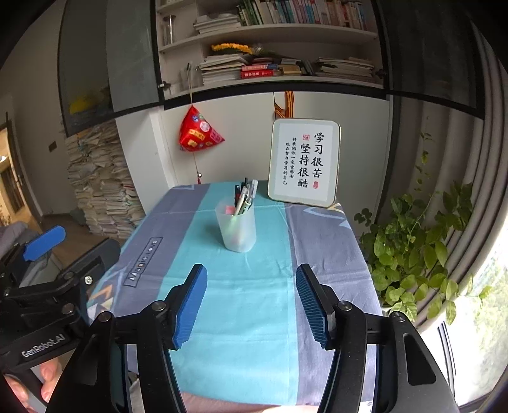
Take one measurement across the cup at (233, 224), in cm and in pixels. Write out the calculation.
True span ≈ 7.2 cm
Opposite edges: (219, 226), (255, 223)
Span in pixels = √((255 − 219)² + (226 − 223)²) = 36 px
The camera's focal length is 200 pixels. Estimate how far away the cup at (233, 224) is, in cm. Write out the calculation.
Distance from the camera = focal length × true span ÷ span in pixels = 200 × 7.2 ÷ 36 = 40.0 cm
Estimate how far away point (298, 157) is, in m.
0.510
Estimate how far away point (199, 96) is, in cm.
72.4
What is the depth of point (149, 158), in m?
0.832
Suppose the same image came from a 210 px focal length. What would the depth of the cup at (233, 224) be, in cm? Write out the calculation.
Distance from the camera = focal length × true span ÷ span in pixels = 210 × 7.2 ÷ 36 = 42.0 cm
